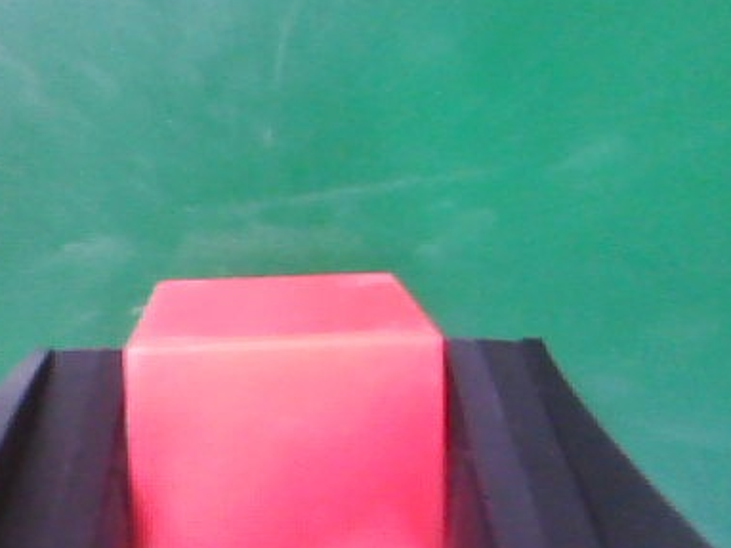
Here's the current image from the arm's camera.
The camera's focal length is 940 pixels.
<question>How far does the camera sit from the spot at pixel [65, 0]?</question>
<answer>14.8cm.</answer>
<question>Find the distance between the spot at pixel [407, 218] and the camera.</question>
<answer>16.0cm.</answer>
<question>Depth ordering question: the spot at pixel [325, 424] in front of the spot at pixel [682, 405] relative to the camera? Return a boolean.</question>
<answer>True</answer>
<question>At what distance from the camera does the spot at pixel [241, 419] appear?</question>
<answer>11.0cm.</answer>
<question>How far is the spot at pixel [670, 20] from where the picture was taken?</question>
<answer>16.0cm.</answer>
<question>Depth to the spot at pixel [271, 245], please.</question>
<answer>15.9cm.</answer>
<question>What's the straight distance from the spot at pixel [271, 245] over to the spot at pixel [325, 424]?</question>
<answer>5.4cm.</answer>
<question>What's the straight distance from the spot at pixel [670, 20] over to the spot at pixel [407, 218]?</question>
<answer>5.5cm.</answer>
